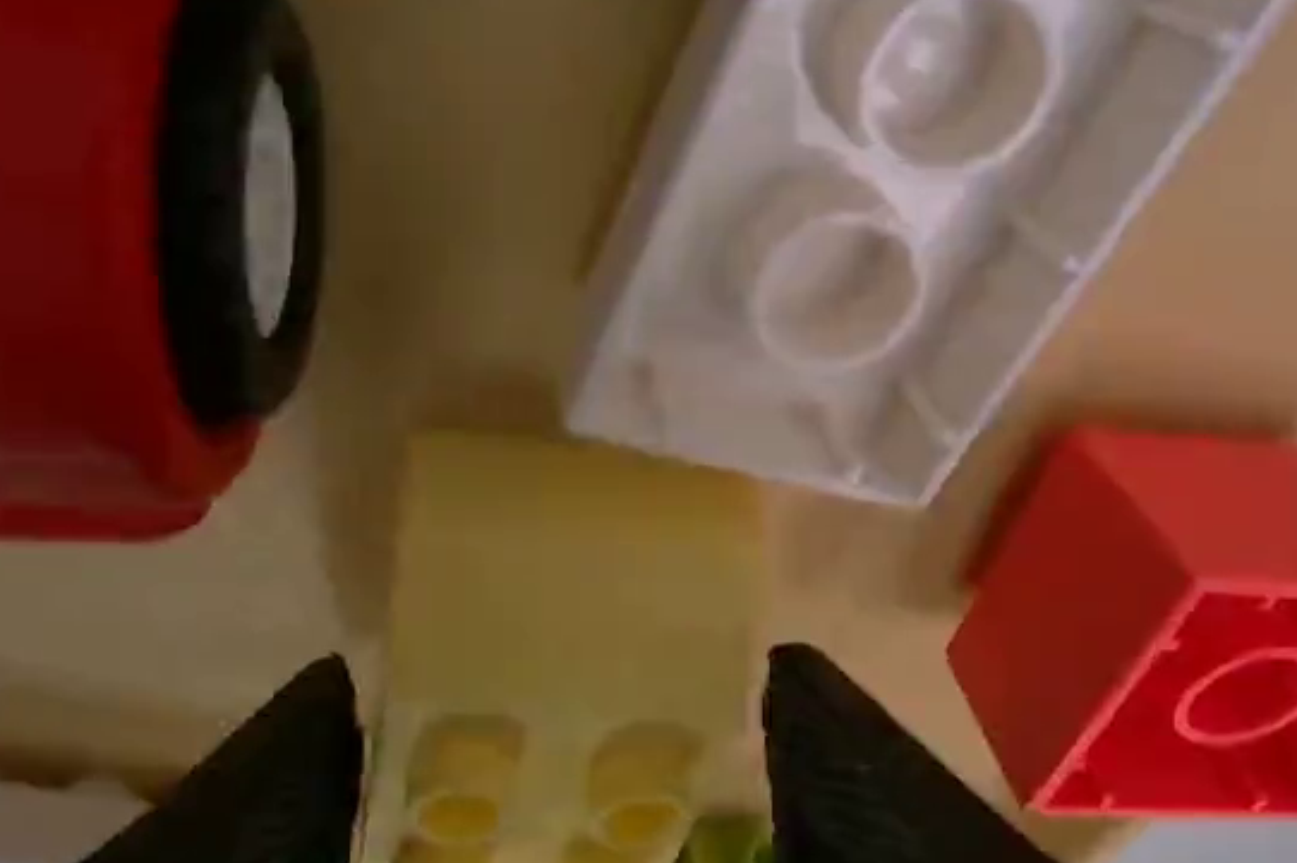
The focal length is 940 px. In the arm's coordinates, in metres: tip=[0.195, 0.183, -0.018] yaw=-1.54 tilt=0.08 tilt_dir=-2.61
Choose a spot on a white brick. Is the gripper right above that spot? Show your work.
White brick: pixel (710, 355)
Going straight down, the gripper lands at: (567, 701)
Offset right in the picture ≈ 0.011 m
Offset up in the picture ≈ 0.041 m
Picture right, in the arm's axes = (cos(yaw), sin(yaw)) = (cos(-1.54), sin(-1.54)) = (0.031, -1.000)
Picture up, in the arm's axes = (-sin(yaw), cos(yaw)) = (1.000, 0.031)
Move = offset right · picture right + offset up · picture up = 0.011 · (0.031, -1.000) + 0.041 · (1.000, 0.031) = (0.041, -0.010) m
Target = tip + move = (0.195, 0.183) + (0.041, -0.010) = (0.236, 0.173) m
Length of the move = √(0.041² + (-0.010)²) = 0.042 m
Lined up (within 0.02 m)? 0.042 ≥ 0.02, so no
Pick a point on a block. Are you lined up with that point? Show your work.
Block: pixel (578, 595)
Going straight down, the gripper lands at: (567, 701)
Offset right in the picture ≈ 0.001 m
Offset up in the picture ≈ 0.021 m
Picture right, in the arm's axes = (cos(yaw), sin(yaw)) = (cos(-1.54), sin(-1.54)) = (0.031, -1.000)
Picture up, in the arm's axes = (-sin(yaw), cos(yaw)) = (1.000, 0.031)
Move = offset right · picture right + offset up · picture up = 0.001 · (0.031, -1.000) + 0.021 · (1.000, 0.031) = (0.021, 0.000) m
Target = tip + move = (0.195, 0.183) + (0.021, 0.000) = (0.216, 0.183) m
Length of the move = √(0.021² + 0.000²) = 0.021 m
Lined up (within 0.02 m)? 0.021 ≥ 0.02, so no
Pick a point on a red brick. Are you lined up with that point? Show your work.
Red brick: pixel (1070, 595)
Going straight down, the gripper lands at: (567, 701)
Offset right in the picture ≈ 0.047 m
Offset up in the picture ≈ 0.016 m
Picture right, in the arm's axes = (cos(yaw), sin(yaw)) = (cos(-1.54), sin(-1.54)) = (0.031, -1.000)
Picture up, in the arm's axes = (-sin(yaw), cos(yaw)) = (1.000, 0.031)
Move = offset right · picture right + offset up · picture up = 0.047 · (0.031, -1.000) + 0.016 · (1.000, 0.031) = (0.017, -0.047) m
Target = tip + move = (0.195, 0.183) + (0.017, -0.047) = (0.212, 0.136) m
Length of the move = √(0.017² + (-0.047)²) = 0.050 m
Lined up (within 0.02 m)? 0.050 ≥ 0.02, so no
